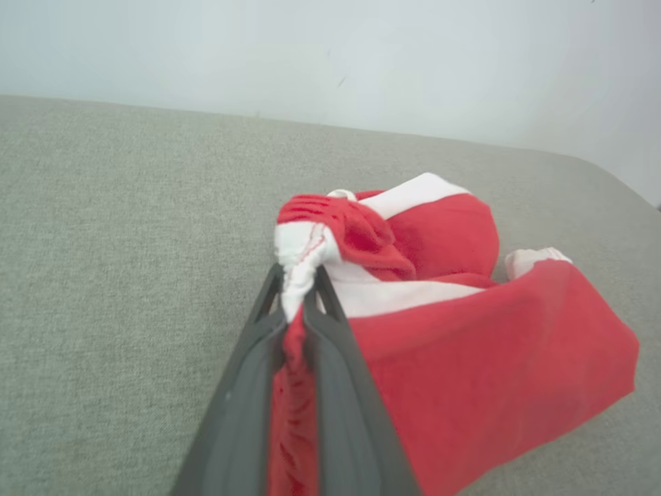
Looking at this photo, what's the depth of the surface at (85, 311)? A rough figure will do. around 0.15 m
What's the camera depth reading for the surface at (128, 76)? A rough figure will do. around 0.39 m
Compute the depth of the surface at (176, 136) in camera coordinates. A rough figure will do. around 0.27 m
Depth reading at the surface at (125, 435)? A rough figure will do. around 0.13 m
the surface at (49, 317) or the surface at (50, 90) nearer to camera the surface at (49, 317)
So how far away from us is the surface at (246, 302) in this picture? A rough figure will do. around 0.18 m
